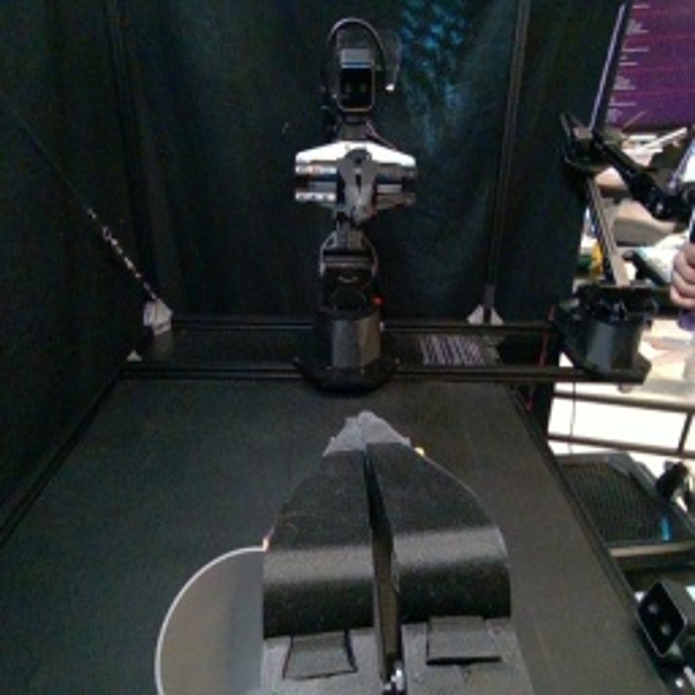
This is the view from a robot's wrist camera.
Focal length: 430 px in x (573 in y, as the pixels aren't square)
pixel (x=506, y=47) range from camera	0.92 meters
pixel (x=259, y=131) depth value	0.98 meters
pixel (x=210, y=305) z distance from camera	1.10 meters
estimated depth of pixel (x=452, y=218)	1.03 meters
camera-to-pixel (x=196, y=185) distance	1.02 meters
pixel (x=291, y=221) depth	1.04 meters
